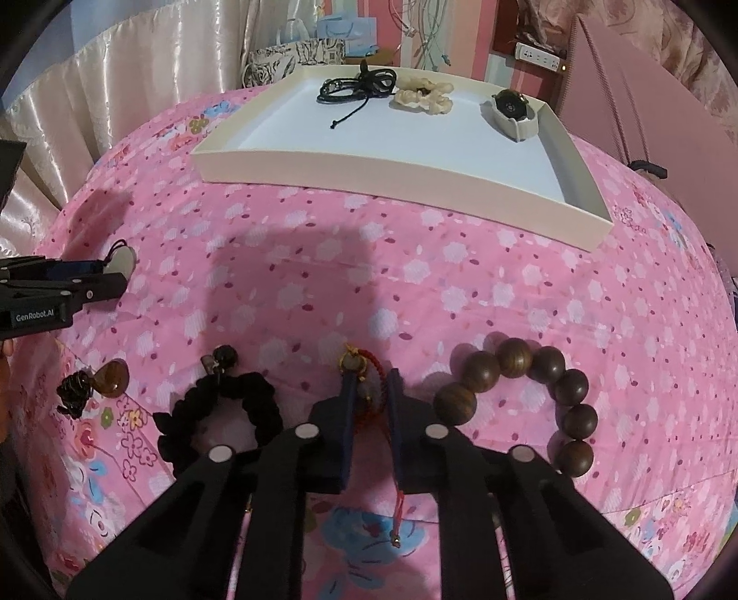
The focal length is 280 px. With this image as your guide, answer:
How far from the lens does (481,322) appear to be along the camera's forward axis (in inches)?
5.48

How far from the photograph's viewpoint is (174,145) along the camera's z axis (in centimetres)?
24.0

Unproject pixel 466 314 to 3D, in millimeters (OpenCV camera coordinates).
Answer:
(50, 6, 141)

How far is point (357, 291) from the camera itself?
0.15 meters

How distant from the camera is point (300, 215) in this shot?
17.7 centimetres

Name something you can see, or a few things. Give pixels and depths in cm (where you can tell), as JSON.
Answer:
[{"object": "black cord necklace", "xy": [357, 85]}, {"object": "watch", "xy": [512, 110], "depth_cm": 24.1}, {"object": "small amber pendant", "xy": [108, 378]}, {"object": "black scrunchie bracelet", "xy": [221, 415]}, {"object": "red string bracelet", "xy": [364, 369]}, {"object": "white tray", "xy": [322, 166], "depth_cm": 16.9}]

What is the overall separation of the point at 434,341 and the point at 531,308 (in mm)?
63

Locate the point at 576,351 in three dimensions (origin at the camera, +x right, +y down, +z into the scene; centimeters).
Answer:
(11.7, 2.7, 12.8)

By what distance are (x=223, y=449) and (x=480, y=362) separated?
10.4cm

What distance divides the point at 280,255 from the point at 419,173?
3.80 inches

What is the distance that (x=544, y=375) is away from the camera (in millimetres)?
114

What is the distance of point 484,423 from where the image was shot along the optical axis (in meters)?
0.11

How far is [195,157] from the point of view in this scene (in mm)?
175

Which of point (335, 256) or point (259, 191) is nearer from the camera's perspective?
point (335, 256)

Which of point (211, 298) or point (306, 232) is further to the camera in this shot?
point (306, 232)

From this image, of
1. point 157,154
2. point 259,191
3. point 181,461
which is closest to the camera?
point 181,461

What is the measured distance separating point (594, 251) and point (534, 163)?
10.8 cm

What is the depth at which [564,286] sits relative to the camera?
0.15m
